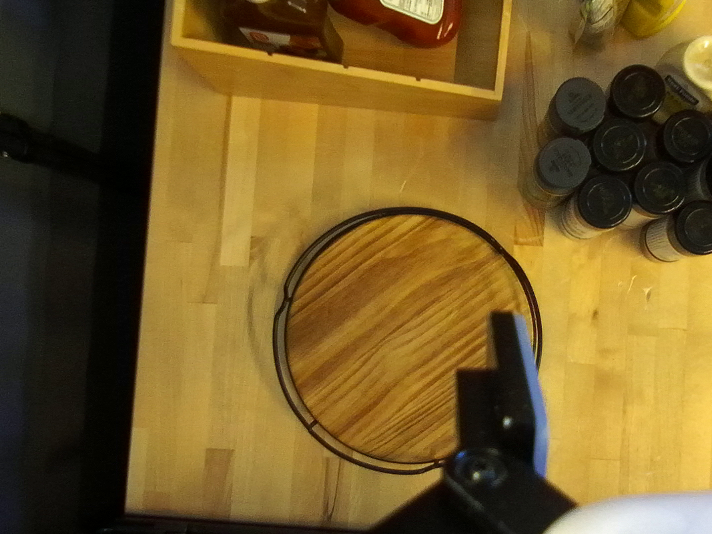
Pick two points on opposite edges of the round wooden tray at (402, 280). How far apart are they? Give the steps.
Real size ≈ 24.6 cm
Opposite edges: (307, 429), (487, 233)
Apparent size = sqrt((487 - 307)^2 + (429 - 233)^2) = 266 px
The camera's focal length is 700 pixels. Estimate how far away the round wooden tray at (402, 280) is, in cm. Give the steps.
Depth = focal length * real size / apparent size = 700 * 24.6 / 266 = 64.7 cm
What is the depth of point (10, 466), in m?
0.725
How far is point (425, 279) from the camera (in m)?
0.648
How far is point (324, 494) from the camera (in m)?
0.669
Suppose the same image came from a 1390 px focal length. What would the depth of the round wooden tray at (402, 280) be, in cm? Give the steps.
Depth = focal length * real size / apparent size = 1390 * 24.6 / 266 = 128.5 cm
